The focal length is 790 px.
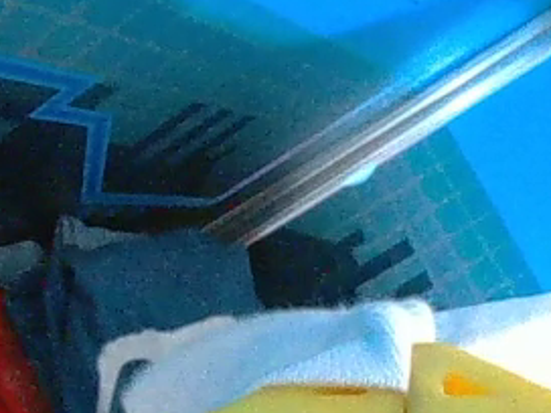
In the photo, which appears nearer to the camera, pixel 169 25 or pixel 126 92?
pixel 169 25

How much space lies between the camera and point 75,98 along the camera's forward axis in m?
0.542

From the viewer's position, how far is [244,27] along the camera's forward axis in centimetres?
55.3

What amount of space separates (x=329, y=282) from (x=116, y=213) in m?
0.276

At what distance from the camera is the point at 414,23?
68.2 cm

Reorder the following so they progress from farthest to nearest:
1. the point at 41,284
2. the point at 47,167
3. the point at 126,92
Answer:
the point at 41,284 > the point at 47,167 > the point at 126,92

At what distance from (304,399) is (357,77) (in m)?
0.693

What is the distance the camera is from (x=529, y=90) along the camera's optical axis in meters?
0.835

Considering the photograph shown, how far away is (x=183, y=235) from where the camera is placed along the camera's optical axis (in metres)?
0.811

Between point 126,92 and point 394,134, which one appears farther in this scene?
point 394,134

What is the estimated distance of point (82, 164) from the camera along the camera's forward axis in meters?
0.649

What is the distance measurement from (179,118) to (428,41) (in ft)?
0.839

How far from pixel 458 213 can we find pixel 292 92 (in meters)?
0.274

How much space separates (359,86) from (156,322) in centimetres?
28.7

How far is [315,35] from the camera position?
61.5cm

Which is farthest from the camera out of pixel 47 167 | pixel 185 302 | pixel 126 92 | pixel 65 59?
pixel 185 302

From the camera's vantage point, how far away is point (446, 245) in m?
0.882

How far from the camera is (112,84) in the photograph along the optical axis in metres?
0.545

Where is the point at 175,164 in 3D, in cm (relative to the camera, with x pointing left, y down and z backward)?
(9.0, -4.0, -74.8)

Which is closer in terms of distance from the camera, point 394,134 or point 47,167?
point 47,167

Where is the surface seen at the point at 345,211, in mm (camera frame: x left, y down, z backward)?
(-83, 5, -938)

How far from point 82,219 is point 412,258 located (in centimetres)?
36.1

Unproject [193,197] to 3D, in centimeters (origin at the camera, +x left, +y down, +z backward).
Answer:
(8.4, -1.2, -86.0)
